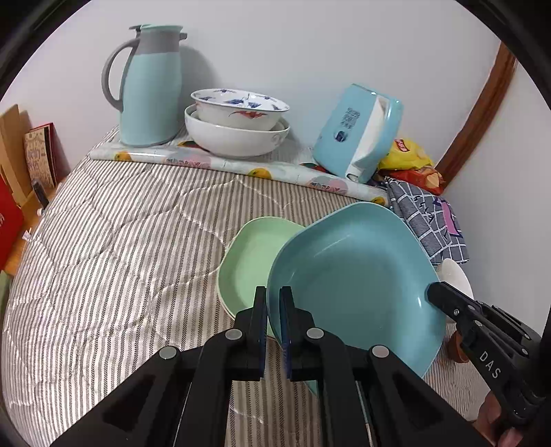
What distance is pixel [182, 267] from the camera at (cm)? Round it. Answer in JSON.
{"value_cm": 22}
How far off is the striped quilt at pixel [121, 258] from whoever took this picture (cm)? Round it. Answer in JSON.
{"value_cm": 20}
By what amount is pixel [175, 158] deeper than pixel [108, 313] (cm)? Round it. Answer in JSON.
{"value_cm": 14}
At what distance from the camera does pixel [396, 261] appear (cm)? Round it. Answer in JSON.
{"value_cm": 16}
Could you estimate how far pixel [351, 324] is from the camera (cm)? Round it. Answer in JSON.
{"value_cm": 13}
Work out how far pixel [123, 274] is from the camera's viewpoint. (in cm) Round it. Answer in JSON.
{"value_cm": 19}
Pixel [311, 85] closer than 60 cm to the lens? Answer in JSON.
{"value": true}
